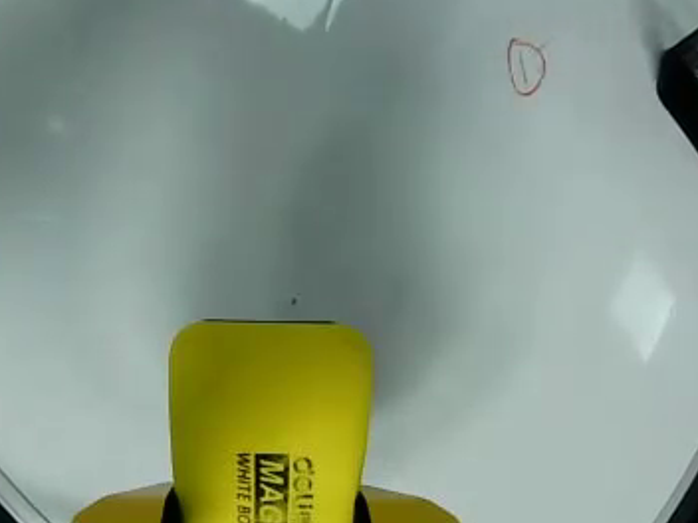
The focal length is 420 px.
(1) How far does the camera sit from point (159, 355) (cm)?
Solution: 15.1 centimeters or so.
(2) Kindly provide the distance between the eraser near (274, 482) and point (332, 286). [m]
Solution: It comes to 0.092 meters.
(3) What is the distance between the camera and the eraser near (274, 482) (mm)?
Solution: Looks like 81 millimeters.
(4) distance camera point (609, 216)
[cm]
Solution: Point (609, 216) sits about 19.2 centimeters away.
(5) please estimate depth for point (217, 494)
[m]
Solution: Its depth is about 0.078 meters.
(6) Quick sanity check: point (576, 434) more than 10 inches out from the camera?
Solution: no
